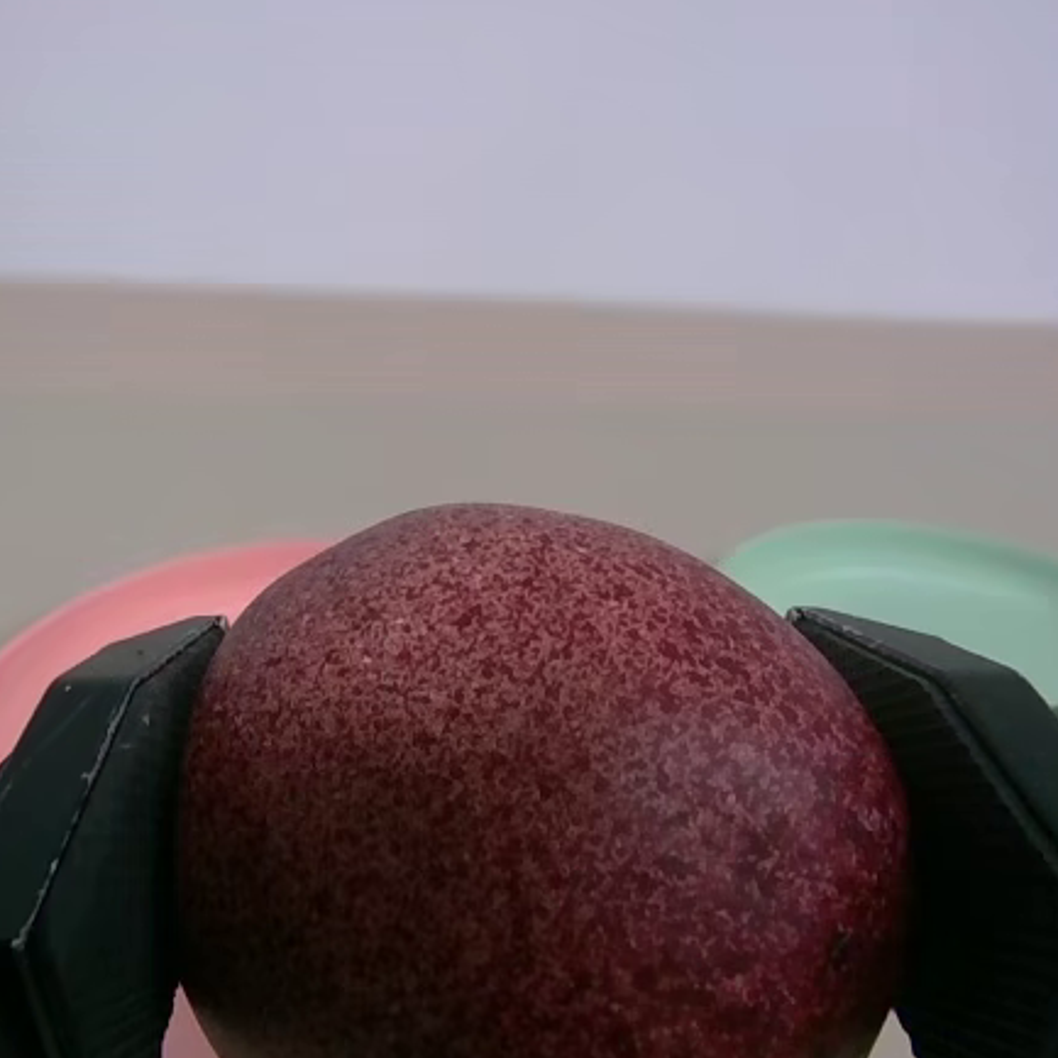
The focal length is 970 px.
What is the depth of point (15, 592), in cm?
30.1
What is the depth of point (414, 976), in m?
0.06
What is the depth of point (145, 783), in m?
0.07
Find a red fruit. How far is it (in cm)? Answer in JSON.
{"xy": [546, 827], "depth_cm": 6.4}
